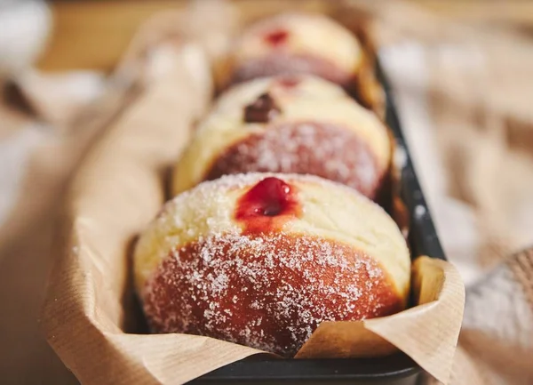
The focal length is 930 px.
> What is the distance between the camera and the red jam filling at (267, 205)? Answer in a sentence.
The depth is 29.1 centimeters.
> Would the jam-filled doughnut at (270, 261) be farther from the viewpoint than pixel (277, 144)? (Y/N)
N
> Looking at this photo, what's the depth of pixel (498, 292)? Tell me briefly.
Close to 31.8 centimeters.
> How far away from the viewer does pixel (172, 284) sit? Tell me briefly.
Somewhere near 29.0 centimeters.
> Now find how far the red jam filling at (267, 205) is from the jam-filled doughnut at (270, 261). Tell me briefly.
Close to 2.2 centimeters.
